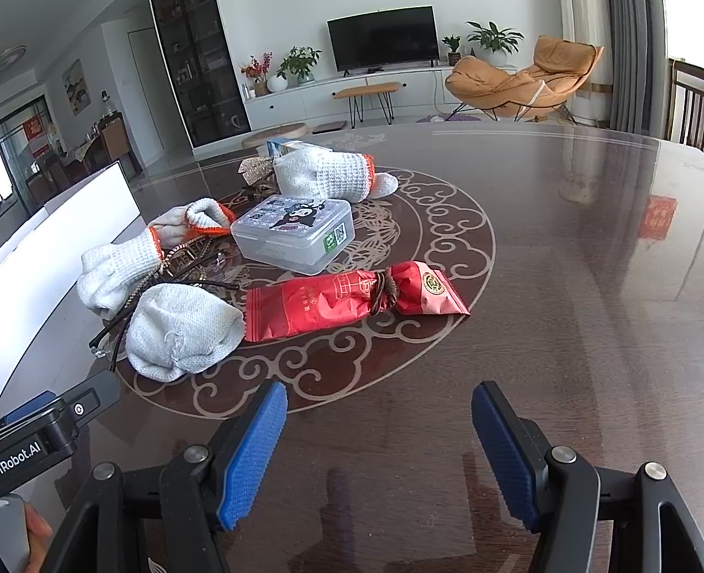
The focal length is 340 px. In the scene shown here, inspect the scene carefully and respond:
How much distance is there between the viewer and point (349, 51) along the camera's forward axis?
2.40 m

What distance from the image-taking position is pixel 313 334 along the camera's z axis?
0.661ft

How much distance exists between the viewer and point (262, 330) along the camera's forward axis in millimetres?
156

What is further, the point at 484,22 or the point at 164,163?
the point at 164,163

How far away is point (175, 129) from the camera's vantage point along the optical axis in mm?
3805

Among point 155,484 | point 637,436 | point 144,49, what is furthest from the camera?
point 144,49

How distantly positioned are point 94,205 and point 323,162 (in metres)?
0.37

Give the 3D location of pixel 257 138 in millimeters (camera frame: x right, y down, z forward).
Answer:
(-852, -1309, 2741)

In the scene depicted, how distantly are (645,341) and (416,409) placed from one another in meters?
0.14

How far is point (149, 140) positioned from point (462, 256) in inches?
195.21

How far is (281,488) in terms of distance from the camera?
132mm

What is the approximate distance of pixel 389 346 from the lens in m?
0.18

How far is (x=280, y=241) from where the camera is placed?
24.3cm

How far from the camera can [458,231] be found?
0.831 ft

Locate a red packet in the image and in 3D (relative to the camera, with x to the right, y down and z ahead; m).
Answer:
(348,299), at (-0.002, 0.006, 0.169)

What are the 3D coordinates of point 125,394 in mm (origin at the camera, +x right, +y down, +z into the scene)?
(-159, 73, 191)

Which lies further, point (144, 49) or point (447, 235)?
point (144, 49)

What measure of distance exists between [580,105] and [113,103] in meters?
5.09
